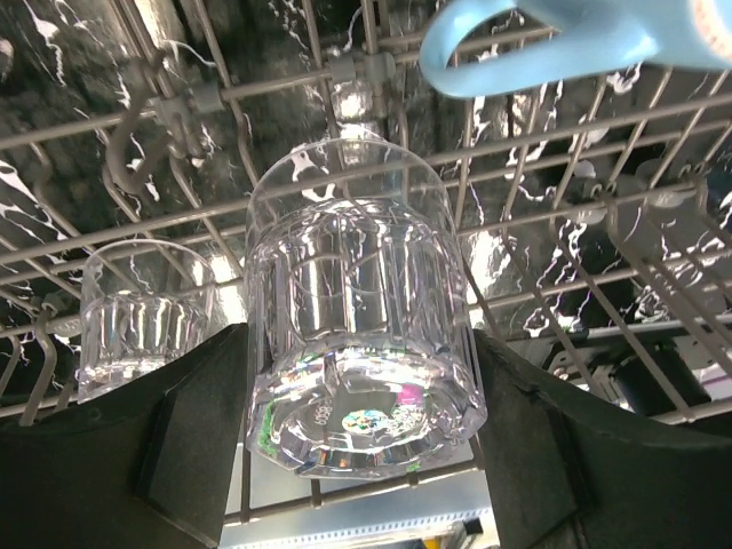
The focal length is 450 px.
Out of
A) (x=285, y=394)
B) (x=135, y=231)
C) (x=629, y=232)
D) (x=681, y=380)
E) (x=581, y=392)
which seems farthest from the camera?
(x=681, y=380)

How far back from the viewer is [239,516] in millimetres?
177

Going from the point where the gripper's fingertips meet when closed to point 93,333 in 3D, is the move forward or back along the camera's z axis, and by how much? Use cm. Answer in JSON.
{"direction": "forward", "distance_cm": 4.4}

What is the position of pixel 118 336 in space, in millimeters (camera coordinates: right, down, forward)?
(-106, 25, 188)

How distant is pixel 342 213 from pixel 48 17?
0.164m

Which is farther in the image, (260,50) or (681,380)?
(681,380)

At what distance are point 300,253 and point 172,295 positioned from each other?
104 mm

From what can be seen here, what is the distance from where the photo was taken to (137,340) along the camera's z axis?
0.188 metres

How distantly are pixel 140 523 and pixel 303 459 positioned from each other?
0.192 feet

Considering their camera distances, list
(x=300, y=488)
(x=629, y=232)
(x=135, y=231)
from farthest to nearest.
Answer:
(x=300, y=488) > (x=629, y=232) > (x=135, y=231)

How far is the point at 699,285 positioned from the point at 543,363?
150 mm

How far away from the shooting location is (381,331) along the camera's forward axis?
119mm

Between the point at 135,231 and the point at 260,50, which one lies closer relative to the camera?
the point at 135,231

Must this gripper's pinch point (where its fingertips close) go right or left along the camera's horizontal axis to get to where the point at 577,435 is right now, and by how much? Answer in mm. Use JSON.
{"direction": "right", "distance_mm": 37}

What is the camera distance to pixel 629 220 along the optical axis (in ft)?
1.057

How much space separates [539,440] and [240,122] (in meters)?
0.201

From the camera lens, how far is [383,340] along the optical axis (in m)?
0.117

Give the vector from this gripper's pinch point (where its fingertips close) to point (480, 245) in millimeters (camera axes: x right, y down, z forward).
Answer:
(83, -43, 169)

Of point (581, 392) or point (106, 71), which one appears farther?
point (106, 71)

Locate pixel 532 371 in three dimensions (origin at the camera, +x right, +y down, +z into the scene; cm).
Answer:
(3.8, 2.1, 10.2)

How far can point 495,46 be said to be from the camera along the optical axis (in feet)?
0.730

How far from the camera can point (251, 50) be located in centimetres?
20.8

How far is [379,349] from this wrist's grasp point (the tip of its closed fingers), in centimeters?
3.4

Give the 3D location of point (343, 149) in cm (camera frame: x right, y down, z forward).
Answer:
(-0.8, -4.6, 15.7)

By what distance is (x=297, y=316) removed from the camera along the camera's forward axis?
0.412 feet

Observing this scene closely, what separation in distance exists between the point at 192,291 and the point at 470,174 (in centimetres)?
17.3

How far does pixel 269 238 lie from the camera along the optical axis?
142 mm
